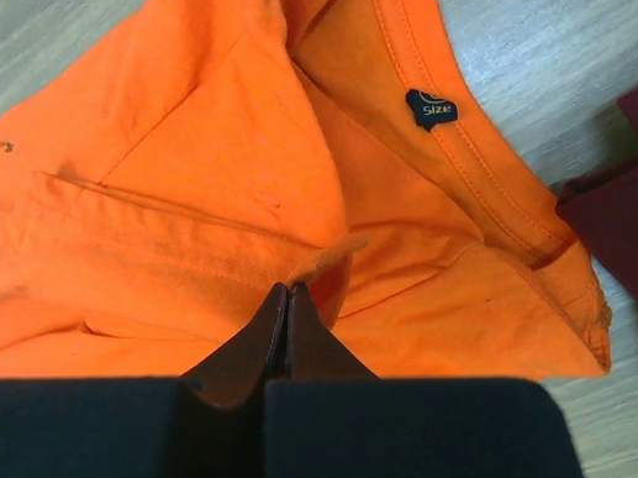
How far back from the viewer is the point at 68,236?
8.76 inches

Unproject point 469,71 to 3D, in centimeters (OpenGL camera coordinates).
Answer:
(6.0, 6.6, -19.1)

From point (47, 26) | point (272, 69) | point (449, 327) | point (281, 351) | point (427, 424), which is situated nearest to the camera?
point (427, 424)

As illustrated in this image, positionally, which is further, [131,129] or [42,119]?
[42,119]

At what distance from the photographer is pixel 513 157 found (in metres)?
0.19

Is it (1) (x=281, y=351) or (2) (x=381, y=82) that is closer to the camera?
(1) (x=281, y=351)

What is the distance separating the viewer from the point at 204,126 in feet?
0.66

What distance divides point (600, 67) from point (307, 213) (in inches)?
4.82

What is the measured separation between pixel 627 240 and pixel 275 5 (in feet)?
0.47

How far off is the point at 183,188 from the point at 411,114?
0.337ft

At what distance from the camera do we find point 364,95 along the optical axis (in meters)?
0.20

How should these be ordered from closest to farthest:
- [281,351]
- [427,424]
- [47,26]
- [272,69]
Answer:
1. [427,424]
2. [281,351]
3. [272,69]
4. [47,26]

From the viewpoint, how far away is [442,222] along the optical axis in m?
0.20

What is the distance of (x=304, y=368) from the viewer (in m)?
0.08

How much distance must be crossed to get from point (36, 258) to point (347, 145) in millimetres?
156

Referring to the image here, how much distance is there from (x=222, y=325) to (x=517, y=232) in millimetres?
127

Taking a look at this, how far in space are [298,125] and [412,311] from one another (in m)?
0.09

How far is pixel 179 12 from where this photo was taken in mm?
183

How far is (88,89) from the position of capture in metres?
0.22

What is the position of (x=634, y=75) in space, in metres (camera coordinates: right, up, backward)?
(0.116, 0.060, -0.176)

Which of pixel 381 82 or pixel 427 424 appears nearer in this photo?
pixel 427 424

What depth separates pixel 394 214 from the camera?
0.667ft

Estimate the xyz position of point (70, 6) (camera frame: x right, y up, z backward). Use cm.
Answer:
(-12.1, 11.3, -22.9)
